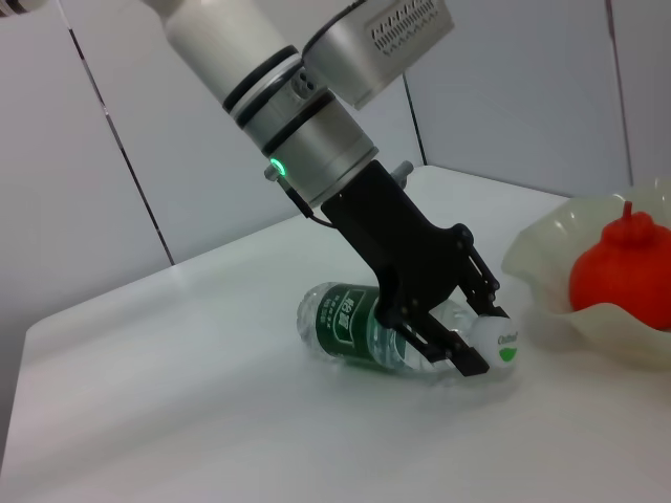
I need the depth offset of the surface at [138, 173] relative to the surface at [653, 100], please. Roughly is fine. Say it as you would aloud.
Twenty-nine centimetres.
What is the depth value of the surface at [143, 70]? Roughly is fine. Say it as you would aloud.
Seventy-nine centimetres.
What's the range from the camera to the surface at [493, 399]? Roughly is fine. Say it as you would aloud.
Forty-one centimetres.
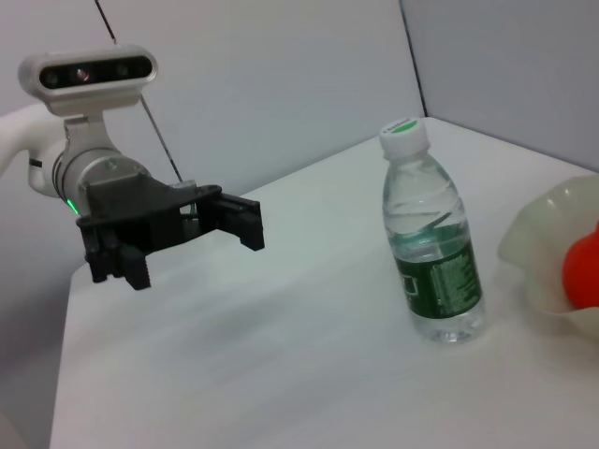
What is the depth value of the surface at [135, 303]? Roughly is fine. Say it as you would aloud.
Sixty-seven centimetres.
What's the range from the camera to the surface at [343, 354]? Roughly is fine. Say it as you would aloud.
Forty-seven centimetres.
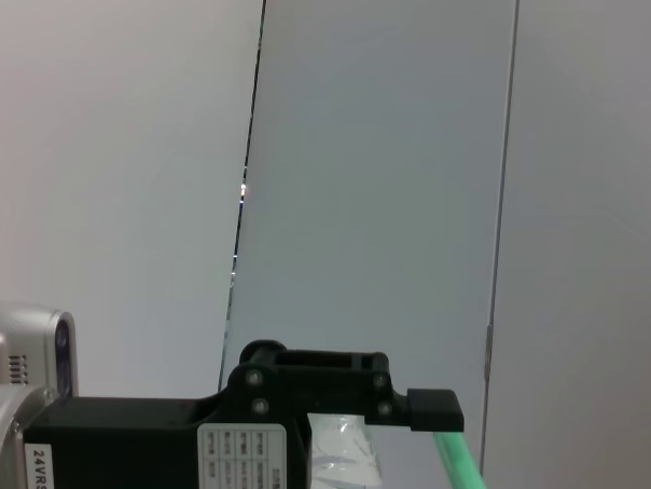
What is the depth value of the surface at [334, 0]? Roughly is fine. Say it as you would aloud.
Eighty-one centimetres.
What's the range from the camera to the surface at [12, 214]? Roughly is fine. Say it as you would aloud.
Sixty-nine centimetres.
